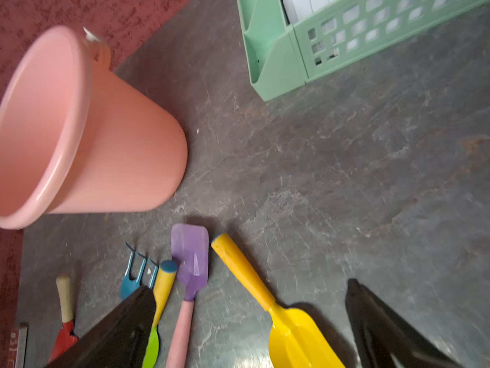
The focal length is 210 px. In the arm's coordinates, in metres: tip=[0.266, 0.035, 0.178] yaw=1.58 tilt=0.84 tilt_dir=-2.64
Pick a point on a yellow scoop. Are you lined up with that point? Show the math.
Yellow scoop: at (299, 348)
Spot straight below the gripper: (316, 261)
Error right in the image ≈ -0.025 m
Error up in the image ≈ -0.088 m
Image right, in the arm's axes = (cos(yaw), sin(yaw)) = (cos(1.58), sin(1.58)) = (-0.009, 1.000)
Image up, in the arm's axes = (-sin(yaw), cos(yaw)) = (-1.000, -0.009)
Move = error right × image right + error up × image up = -0.025 × (-0.009, 1.000) + (-0.088) × (-1.000, -0.009) = (0.088, -0.024) m
Goal = tip + move = (0.266, 0.035) + (0.088, -0.024) = (0.354, 0.011) m
Distance to move = √(0.088² + (-0.024)²) = 0.091 m
Lined up (within 0.02 m)? 0.091 ≥ 0.02, so no
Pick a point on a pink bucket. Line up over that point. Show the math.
Pink bucket: at (87, 150)
Spot straight below the gripper: (316, 261)
Error right in the image ≈ -0.177 m
Error up in the image ≈ 0.101 m
Image right, in the arm's axes = (cos(yaw), sin(yaw)) = (cos(1.58), sin(1.58)) = (-0.009, 1.000)
Image up, in the arm's axes = (-sin(yaw), cos(yaw)) = (-1.000, -0.009)
Move = error right × image right + error up × image up = -0.177 × (-0.009, 1.000) + 0.101 × (-1.000, -0.009) = (-0.099, -0.178) m
Goal = tip + move = (0.266, 0.035) + (-0.099, -0.178) = (0.167, -0.143) m
Distance to move = √((-0.099)² + (-0.178)²) = 0.204 m
Already lined up (within 0.02 m)? 0.204 ≥ 0.02, so no
